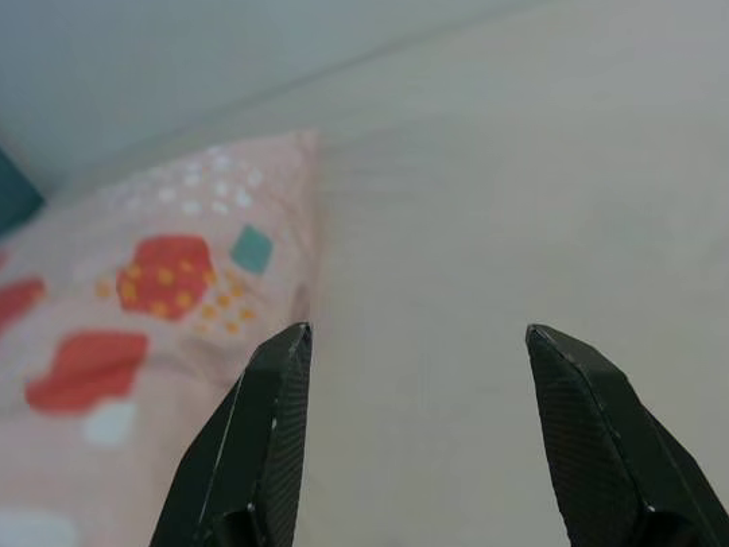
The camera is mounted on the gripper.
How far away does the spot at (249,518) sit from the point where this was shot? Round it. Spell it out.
three inches
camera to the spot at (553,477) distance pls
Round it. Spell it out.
four inches
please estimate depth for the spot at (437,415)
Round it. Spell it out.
twelve inches
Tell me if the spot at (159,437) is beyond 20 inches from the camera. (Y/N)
N
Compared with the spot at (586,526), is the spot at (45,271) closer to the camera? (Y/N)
N
